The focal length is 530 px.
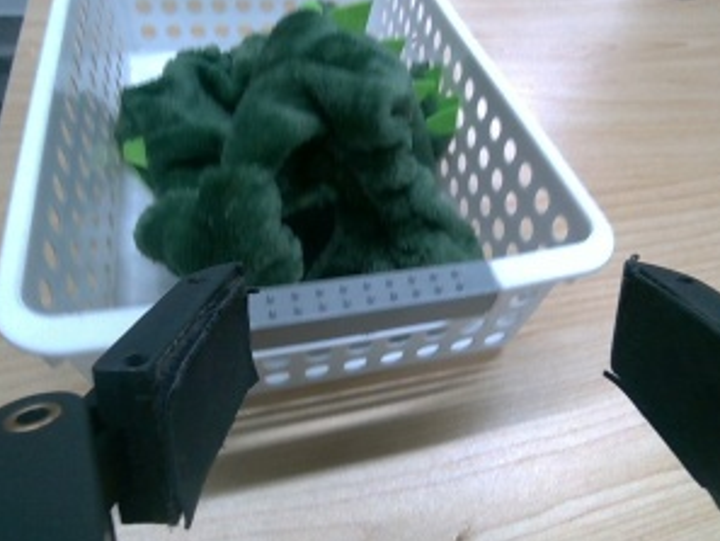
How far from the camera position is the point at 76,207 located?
18.4cm

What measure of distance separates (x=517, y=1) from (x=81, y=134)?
0.375 metres

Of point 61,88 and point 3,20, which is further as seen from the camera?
point 3,20

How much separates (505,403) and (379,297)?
0.316ft

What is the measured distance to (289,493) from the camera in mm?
179

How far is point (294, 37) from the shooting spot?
19.7 cm

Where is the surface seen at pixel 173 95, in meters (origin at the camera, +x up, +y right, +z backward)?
(0.078, -0.083, -0.237)

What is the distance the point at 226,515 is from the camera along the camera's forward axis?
0.174 metres

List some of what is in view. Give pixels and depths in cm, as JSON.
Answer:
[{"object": "white perforated basket", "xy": [544, 180], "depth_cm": 18.8}]

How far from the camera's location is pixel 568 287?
0.808 feet

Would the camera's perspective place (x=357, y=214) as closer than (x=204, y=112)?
Yes

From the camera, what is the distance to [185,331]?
0.247 ft

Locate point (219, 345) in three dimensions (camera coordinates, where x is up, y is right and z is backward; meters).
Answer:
(-0.012, -0.022, -0.084)

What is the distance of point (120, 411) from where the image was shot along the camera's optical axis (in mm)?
66

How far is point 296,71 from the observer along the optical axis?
160 mm

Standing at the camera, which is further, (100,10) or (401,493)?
(100,10)

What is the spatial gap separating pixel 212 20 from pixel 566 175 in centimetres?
24.2

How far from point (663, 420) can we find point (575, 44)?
387 mm
